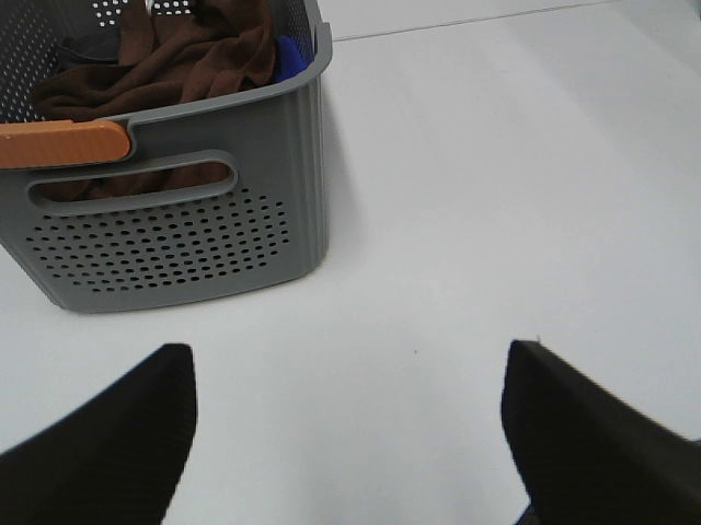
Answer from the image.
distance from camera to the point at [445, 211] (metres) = 0.501
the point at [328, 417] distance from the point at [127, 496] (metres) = 0.301
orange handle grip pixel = [61, 142]
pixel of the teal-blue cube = No teal-blue cube in this image
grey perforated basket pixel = [185, 230]
